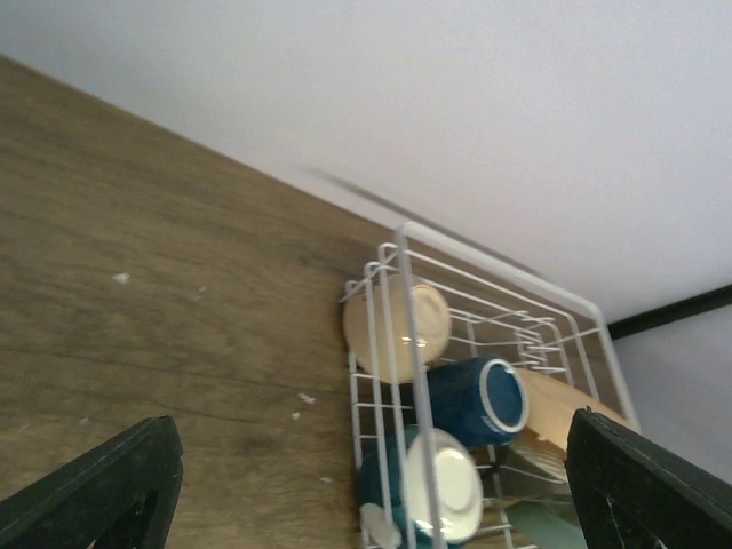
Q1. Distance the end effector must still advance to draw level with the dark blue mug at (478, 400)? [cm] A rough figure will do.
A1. About 25 centimeters.

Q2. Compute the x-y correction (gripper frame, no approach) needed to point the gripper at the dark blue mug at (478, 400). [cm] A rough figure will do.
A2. You'd move 10 centimeters to the right and 20 centimeters down.

